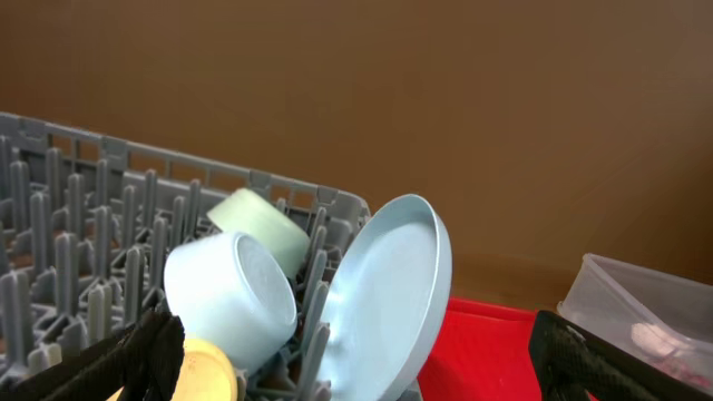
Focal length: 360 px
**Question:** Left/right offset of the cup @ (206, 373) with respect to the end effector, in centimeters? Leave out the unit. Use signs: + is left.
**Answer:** 7.8

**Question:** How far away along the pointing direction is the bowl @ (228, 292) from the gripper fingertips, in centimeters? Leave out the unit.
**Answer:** 12.1

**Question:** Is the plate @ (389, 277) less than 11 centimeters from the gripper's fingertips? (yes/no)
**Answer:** No.

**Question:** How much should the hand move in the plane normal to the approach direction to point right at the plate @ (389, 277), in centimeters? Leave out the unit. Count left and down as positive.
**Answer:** (-2.9, 13.2)

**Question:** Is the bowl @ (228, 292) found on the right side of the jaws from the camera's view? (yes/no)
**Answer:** No.

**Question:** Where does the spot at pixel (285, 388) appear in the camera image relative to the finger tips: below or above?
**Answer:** Below.

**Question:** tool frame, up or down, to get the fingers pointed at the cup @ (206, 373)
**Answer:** down

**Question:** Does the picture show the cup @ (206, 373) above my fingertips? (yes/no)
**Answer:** No.

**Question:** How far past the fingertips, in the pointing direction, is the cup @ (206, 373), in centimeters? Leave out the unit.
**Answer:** 5.7

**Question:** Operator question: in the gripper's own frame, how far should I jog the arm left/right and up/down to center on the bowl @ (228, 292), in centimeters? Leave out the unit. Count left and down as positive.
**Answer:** (8.6, 9.0)

